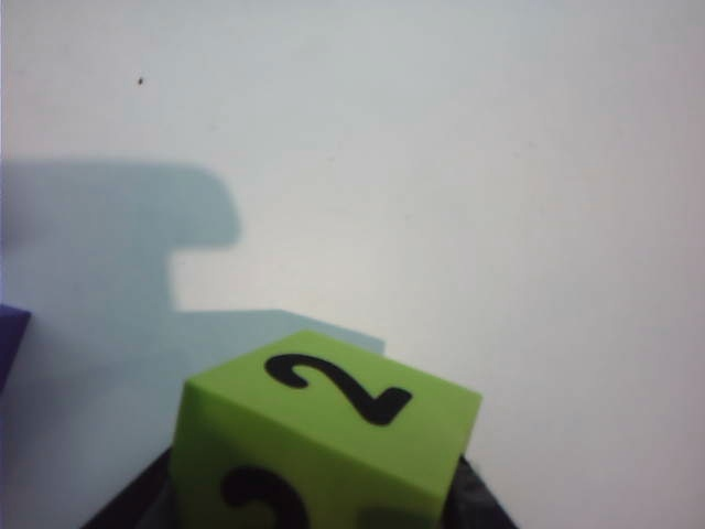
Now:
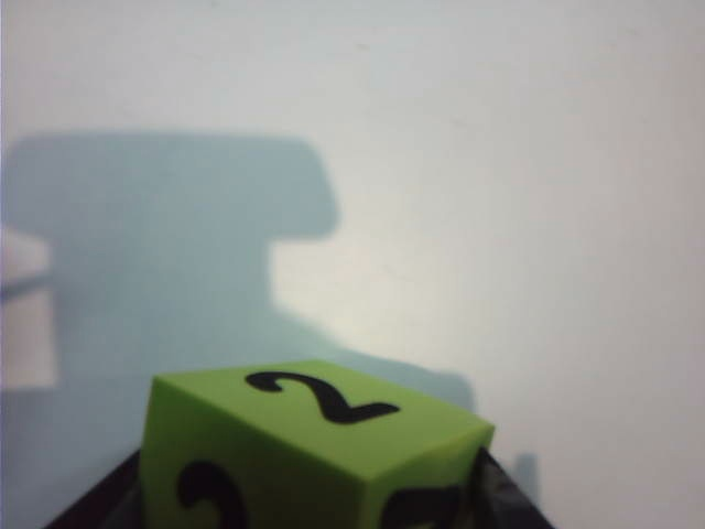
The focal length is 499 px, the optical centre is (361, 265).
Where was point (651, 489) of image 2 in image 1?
[567, 498]
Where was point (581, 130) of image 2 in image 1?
[505, 231]
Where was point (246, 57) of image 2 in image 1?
[262, 183]
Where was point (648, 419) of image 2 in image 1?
[562, 444]
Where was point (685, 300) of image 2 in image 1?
[584, 353]
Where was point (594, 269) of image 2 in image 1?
[518, 332]
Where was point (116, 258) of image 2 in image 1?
[161, 338]
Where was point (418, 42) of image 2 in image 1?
[388, 170]
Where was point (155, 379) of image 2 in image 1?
moved
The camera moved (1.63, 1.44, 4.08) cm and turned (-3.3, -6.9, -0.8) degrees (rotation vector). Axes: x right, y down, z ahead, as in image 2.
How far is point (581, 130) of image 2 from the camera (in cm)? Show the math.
In image 1: (505, 231)
Lens distortion: small
Corrected for the turn = (505, 231) rotated by (3.3, 6.9, 0.8) degrees = (575, 202)
Disparity in y = 202 - 130 = 72 px
Pixels from centre = 202 - 265 = -63 px
Depth = (focal length · move down - pixels from centre · move ahead) / disparity = (499 · 1.44 - (-63) · 4.08) / 72 = (718.56 - (-257.04)) / 72 = 975.6 / 72 = 13.6 cm
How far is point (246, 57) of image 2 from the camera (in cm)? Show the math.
In image 1: (262, 183)
Lens distortion: small
Corrected for the turn = (262, 183) rotated by (3.3, 6.9, 0.8) degrees = (324, 154)
Disparity in y = 154 - 57 = 97 px
Pixels from centre = 154 - 265 = -111 px
Depth = (focal length · move down - pixels from centre · move ahead) / disparity = (499 · 1.44 - (-111) · 4.08) / 97 = (718.56 - (-452.88)) / 97 = 1171.44 / 97 = 12.1 cm
